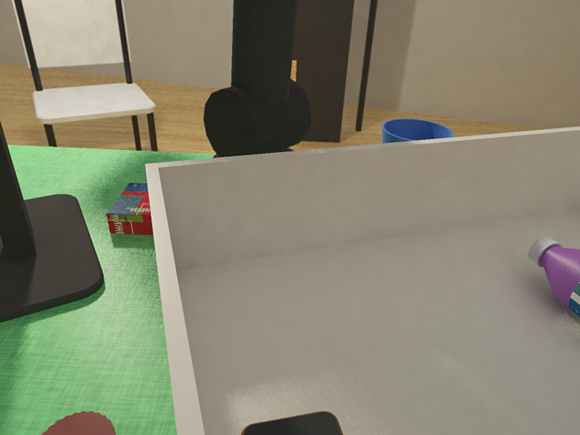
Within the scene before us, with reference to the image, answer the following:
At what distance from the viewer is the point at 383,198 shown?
49.6cm

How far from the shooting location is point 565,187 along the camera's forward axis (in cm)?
58.4

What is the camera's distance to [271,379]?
1.136 feet

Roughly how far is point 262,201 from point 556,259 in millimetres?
291

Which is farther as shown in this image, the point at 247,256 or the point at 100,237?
the point at 100,237

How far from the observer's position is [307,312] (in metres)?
0.413

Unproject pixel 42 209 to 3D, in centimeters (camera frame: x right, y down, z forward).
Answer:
(-30.0, -0.9, 54.0)

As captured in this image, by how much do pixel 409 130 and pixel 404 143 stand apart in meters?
0.153

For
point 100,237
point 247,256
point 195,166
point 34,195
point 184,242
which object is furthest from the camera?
point 34,195

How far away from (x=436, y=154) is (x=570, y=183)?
0.227 m

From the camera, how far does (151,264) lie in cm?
47.1

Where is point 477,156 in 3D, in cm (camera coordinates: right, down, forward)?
(21.4, -7.0, 50.9)

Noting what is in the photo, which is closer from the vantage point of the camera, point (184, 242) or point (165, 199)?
point (165, 199)

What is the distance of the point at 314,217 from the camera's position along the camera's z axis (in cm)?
47.9

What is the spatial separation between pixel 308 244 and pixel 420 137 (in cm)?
24.3

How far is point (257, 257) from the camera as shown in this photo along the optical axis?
0.483m

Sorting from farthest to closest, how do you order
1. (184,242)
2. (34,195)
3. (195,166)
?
1. (34,195)
2. (184,242)
3. (195,166)

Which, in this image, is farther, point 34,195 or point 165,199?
point 34,195

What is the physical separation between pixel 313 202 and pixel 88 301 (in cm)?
24.0

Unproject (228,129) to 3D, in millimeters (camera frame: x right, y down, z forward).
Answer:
(-80, -114, 577)

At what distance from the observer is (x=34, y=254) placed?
0.459m

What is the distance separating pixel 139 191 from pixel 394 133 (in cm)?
34.5

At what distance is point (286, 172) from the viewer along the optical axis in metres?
0.441
